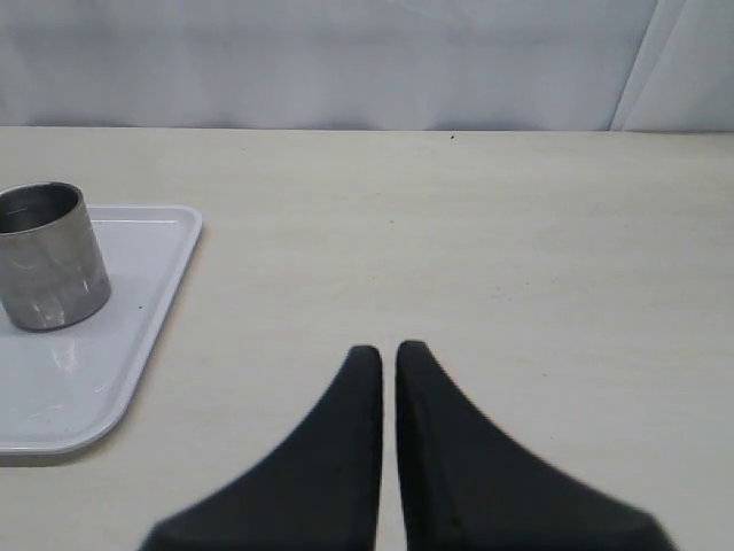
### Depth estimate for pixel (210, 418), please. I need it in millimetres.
360 millimetres

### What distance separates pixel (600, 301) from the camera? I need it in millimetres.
459 millimetres

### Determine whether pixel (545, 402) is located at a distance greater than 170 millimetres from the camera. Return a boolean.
true

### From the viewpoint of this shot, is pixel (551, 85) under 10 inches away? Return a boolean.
false

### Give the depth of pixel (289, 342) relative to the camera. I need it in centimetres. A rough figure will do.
42 centimetres

